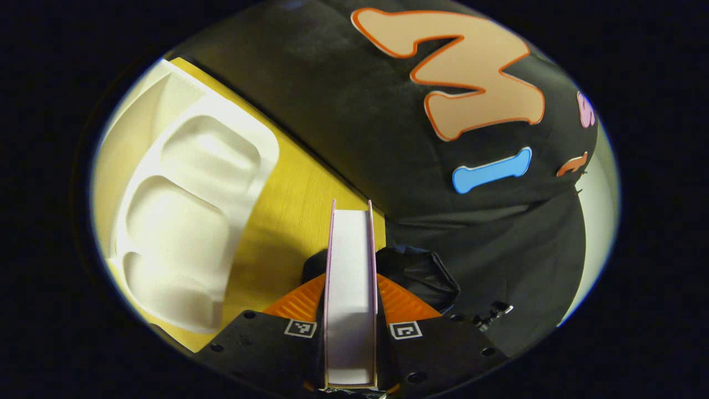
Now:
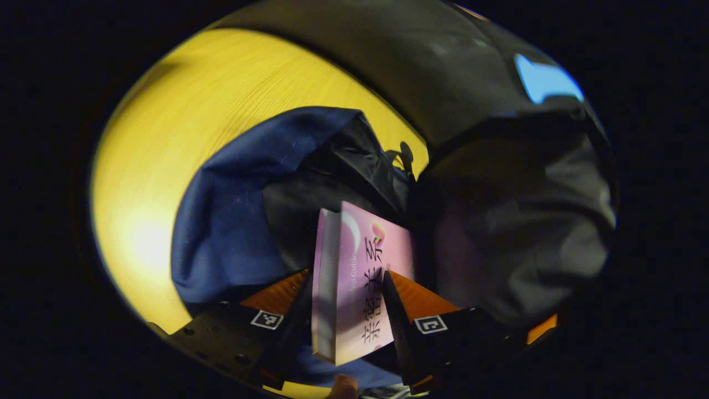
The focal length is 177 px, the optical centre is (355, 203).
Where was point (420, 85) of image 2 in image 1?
[380, 191]
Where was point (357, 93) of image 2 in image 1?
[341, 198]
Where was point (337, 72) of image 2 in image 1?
[330, 183]
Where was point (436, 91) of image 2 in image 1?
[390, 194]
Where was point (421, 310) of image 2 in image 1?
on the gripper
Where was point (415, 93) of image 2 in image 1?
[377, 194]
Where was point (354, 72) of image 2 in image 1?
[340, 180]
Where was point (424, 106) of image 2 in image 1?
[381, 200]
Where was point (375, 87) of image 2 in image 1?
[352, 189]
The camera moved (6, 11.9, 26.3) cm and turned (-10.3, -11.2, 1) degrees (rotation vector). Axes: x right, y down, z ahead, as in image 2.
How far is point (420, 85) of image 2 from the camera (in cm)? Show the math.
Match in image 1: (380, 191)
Lens distortion: too large to triangulate
Depth by eye: about 26.0 cm
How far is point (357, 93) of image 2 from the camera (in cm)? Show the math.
Match in image 1: (341, 198)
Lens distortion: too large to triangulate
Depth by eye: about 27.5 cm
